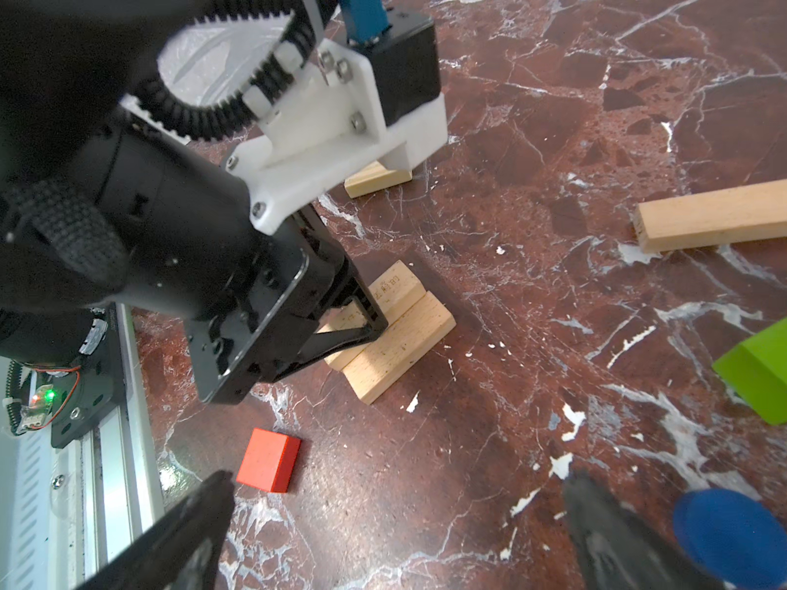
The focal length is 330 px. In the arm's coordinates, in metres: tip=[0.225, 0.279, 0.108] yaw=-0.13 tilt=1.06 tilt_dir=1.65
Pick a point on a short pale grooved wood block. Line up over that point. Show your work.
Short pale grooved wood block: at (782, 207)
Going straight down, the gripper lands at: (458, 500)
Offset right in the image: about 0.183 m
Offset up in the image: about 0.117 m
Image right, in the arm's axes = (cos(yaw), sin(yaw)) = (cos(-0.13), sin(-0.13)) = (0.992, -0.130)
Image up, in the arm's axes = (-sin(yaw), cos(yaw)) = (0.130, 0.992)
Move = offset right * image right + offset up * image up = 0.183 * (0.992, -0.130) + 0.117 * (0.130, 0.992) = (0.197, 0.092) m
Target = tip + move = (0.225, 0.279) + (0.197, 0.092) = (0.422, 0.371) m
Distance to move = sqrt(0.197^2 + 0.092^2) = 0.217 m
Already lined up (within 0.02 m)? 0.217 >= 0.02, so no
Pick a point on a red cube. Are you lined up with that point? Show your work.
Red cube: at (267, 463)
Going straight down, the gripper lands at: (458, 500)
Offset right in the image: about -0.113 m
Offset up in the image: about 0.021 m
Image right, in the arm's axes = (cos(yaw), sin(yaw)) = (cos(-0.13), sin(-0.13)) = (0.992, -0.130)
Image up, in the arm's axes = (-sin(yaw), cos(yaw)) = (0.130, 0.992)
Move = offset right * image right + offset up * image up = -0.113 * (0.992, -0.130) + 0.021 * (0.130, 0.992) = (-0.109, 0.036) m
Target = tip + move = (0.225, 0.279) + (-0.109, 0.036) = (0.116, 0.315) m
Distance to move = sqrt((-0.109)^2 + 0.036^2) = 0.115 m
Lined up (within 0.02 m)? 0.115 >= 0.02, so no
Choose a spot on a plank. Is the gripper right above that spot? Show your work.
Plank: at (395, 289)
Going straight down, the gripper lands at: (458, 500)
Offset right in the image: about -0.022 m
Offset up in the image: about 0.109 m
Image right, in the arm's axes = (cos(yaw), sin(yaw)) = (cos(-0.13), sin(-0.13)) = (0.992, -0.130)
Image up, in the arm's axes = (-sin(yaw), cos(yaw)) = (0.130, 0.992)
Move = offset right * image right + offset up * image up = -0.022 * (0.992, -0.130) + 0.109 * (0.130, 0.992) = (-0.008, 0.111) m
Target = tip + move = (0.225, 0.279) + (-0.008, 0.111) = (0.217, 0.390) m
Distance to move = sqrt((-0.008)^2 + 0.111^2) = 0.111 m
Lined up (within 0.02 m)? 0.111 >= 0.02, so no
